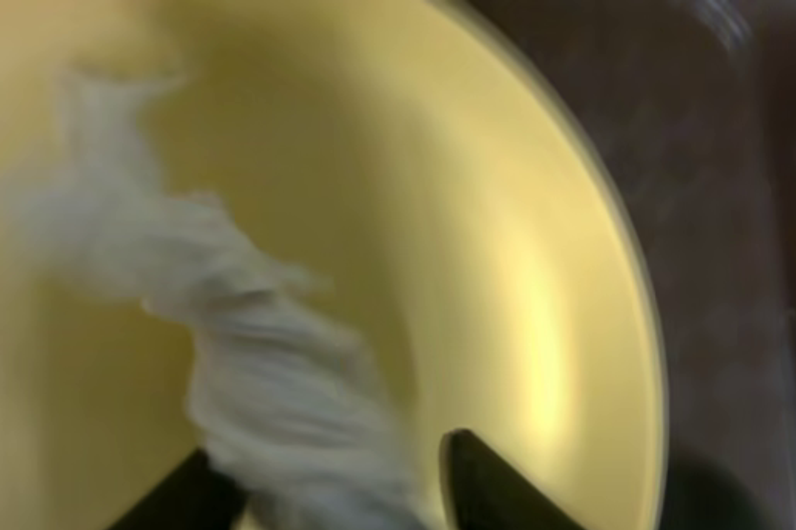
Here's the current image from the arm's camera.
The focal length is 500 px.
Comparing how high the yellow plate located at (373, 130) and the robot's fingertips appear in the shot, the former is higher.
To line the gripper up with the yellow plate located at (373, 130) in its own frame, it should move 0.009m to the right and 0.053m up.
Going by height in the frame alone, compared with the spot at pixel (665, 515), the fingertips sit higher.
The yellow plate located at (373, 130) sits 0.069m from the gripper's fingertips.
